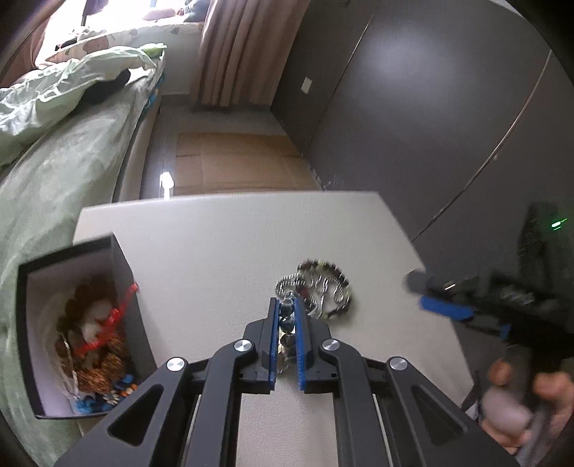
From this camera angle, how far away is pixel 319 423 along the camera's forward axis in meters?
0.140

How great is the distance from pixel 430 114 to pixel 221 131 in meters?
1.086

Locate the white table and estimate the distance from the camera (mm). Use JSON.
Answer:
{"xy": [215, 244], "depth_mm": 210}

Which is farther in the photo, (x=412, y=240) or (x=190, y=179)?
(x=190, y=179)

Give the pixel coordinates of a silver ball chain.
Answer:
[323,287]

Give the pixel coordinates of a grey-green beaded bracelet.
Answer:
(286,316)

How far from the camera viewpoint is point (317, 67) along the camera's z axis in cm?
90.5

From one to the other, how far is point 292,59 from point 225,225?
147.9 cm

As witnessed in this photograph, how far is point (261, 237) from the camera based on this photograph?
23.2 cm

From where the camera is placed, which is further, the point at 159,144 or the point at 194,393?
the point at 159,144

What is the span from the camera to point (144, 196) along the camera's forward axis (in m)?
0.732

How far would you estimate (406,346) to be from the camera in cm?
20.6

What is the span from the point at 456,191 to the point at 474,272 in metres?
0.234

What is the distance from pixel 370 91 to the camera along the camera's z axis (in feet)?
2.194

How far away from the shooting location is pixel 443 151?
1.601 feet

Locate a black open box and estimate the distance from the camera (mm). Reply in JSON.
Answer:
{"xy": [118, 273], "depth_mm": 113}

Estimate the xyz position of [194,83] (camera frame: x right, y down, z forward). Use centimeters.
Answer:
(-59.0, -103.4, 103.0)

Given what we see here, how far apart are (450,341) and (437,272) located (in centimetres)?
42.4

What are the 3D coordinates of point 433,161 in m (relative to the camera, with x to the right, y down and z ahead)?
(0.446, -0.259, 0.529)

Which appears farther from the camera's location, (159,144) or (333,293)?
(159,144)

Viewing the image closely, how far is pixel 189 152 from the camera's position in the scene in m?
0.953
